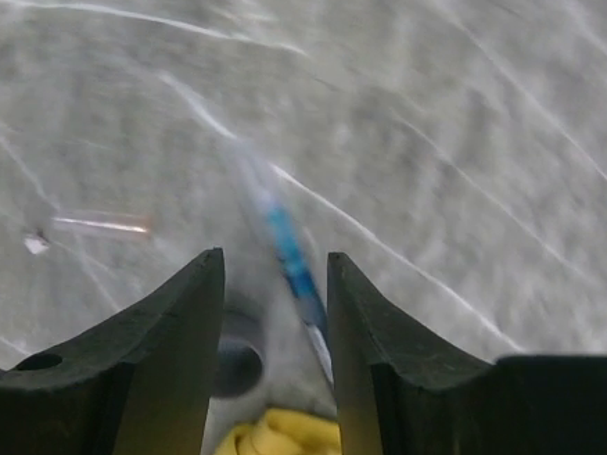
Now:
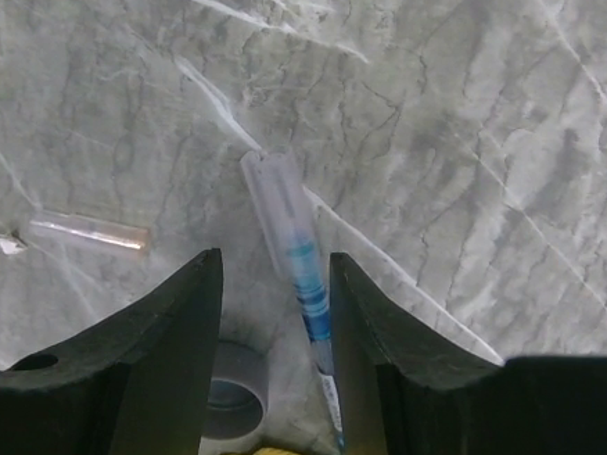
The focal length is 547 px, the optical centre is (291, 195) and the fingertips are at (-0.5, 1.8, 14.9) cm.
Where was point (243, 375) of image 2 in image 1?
[241, 335]
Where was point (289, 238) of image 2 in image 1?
[265, 208]
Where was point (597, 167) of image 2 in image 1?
[507, 120]
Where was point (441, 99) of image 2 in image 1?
[367, 77]
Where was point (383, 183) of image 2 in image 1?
[335, 154]
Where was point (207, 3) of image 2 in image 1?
[178, 25]
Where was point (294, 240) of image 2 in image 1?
[269, 209]
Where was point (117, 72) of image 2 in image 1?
[113, 87]
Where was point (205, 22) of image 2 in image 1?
[178, 40]
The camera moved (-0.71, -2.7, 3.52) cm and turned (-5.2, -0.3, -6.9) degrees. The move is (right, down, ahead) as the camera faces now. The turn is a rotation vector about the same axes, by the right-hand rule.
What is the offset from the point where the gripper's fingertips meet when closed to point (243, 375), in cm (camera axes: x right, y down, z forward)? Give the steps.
Same point in image 1: (241, 335)
Lens distortion: small
Without the rotation = (241, 335) rotated by (5.2, 0.3, 6.9) degrees = (232, 277)
Shift in y = 277 - 375 = -98 px
Pixels from centre = 277 - 195 = 82 px
Depth = (focal length * move down - pixels from centre * move ahead) / shift = (547 * (-2.7) - 82 * 3.52) / (-98) = (-1476.9 - 288.64) / (-98) = -1765.54 / (-98) = 18.0 cm
Right of the camera = (x - centre x) * depth / focal length = (243 - 291) * 18.0 / 547 = -1.6 cm
Down from the camera = (y - centre y) * depth / focal length = (375 - 195) * 18.0 / 547 = 5.9 cm
From the fingertips = (right, down, depth) - fingertips = (-1.6, 5.9, 18.0) - (-0.5, 1.8, 14.9) = (-1.1, 4.1, 3.1) cm
Would closing now pinch that exact spot? no
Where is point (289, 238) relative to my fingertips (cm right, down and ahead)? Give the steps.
Same point in image 1: (265, 208)
Lens distortion: small
Without the rotation = (265, 208) rotated by (5.2, 0.3, 6.9) degrees = (269, 155)
Shift in y = 155 - 238 = -83 px
Pixels from centre = 155 - 195 = -40 px
Depth = (focal length * move down - pixels from centre * move ahead) / shift = (547 * (-2.7) - (-40) * 3.52) / (-83) = (-1476.9 - (-140.8)) / (-83) = -1336.1 / (-83) = 16.1 cm
Right of the camera = (x - centre x) * depth / focal length = (289 - 291) * 16.1 / 547 = -0.1 cm
Down from the camera = (y - centre y) * depth / focal length = (238 - 195) * 16.1 / 547 = 1.3 cm
From the fingertips = (right, down, depth) - fingertips = (-0.1, 1.3, 16.1) - (-0.5, 1.8, 14.9) = (0.4, -0.5, 1.2) cm
Would closing now pinch that exact spot? maybe
